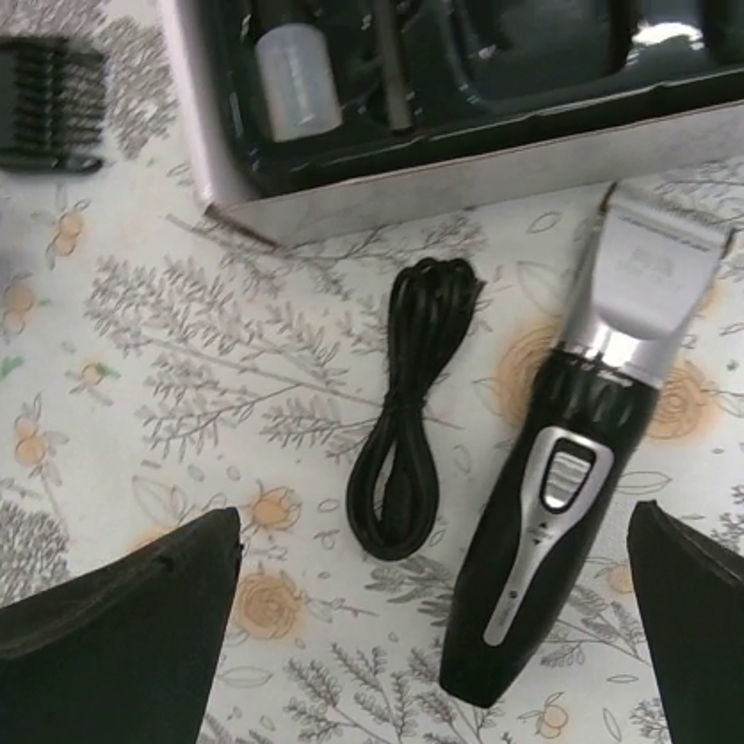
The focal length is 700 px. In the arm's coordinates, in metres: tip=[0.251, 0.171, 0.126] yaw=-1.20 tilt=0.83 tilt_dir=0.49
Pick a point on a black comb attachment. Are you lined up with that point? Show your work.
Black comb attachment: at (45, 89)
Going straight down, the gripper lands at: (475, 470)
Gap right in the picture ≈ -0.163 m
Gap up in the picture ≈ 0.143 m
Picture right, in the arm's axes = (cos(yaw), sin(yaw)) = (cos(-1.20), sin(-1.20)) = (0.362, -0.932)
Picture up, in the arm's axes = (-sin(yaw), cos(yaw)) = (0.932, 0.362)
Move = gap right × picture right + gap up × picture up = -0.163 × (0.362, -0.932) + 0.143 × (0.932, 0.362) = (0.074, 0.204) m
Target = tip + move = (0.251, 0.171) + (0.074, 0.204) = (0.325, 0.375) m
Distance to move = √(0.074² + 0.204²) = 0.217 m
Lined up (within 0.02 m)? 0.217 ≥ 0.02, so no
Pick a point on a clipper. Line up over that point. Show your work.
Clipper: at (650, 258)
Going straight down, the gripper lands at: (475, 470)
Gap right in the picture ≈ 0.057 m
Gap up in the picture ≈ 0.071 m
Picture right, in the arm's axes = (cos(yaw), sin(yaw)) = (cos(-1.20), sin(-1.20)) = (0.362, -0.932)
Picture up, in the arm's axes = (-sin(yaw), cos(yaw)) = (0.932, 0.362)
Move = gap right × picture right + gap up × picture up = 0.057 × (0.362, -0.932) + 0.071 × (0.932, 0.362) = (0.087, -0.027) m
Target = tip + move = (0.251, 0.171) + (0.087, -0.027) = (0.338, 0.144) m
Distance to move = √(0.087² + (-0.027)²) = 0.091 m
Lined up to begin with (within 0.02 m)? 0.091 ≥ 0.02, so no
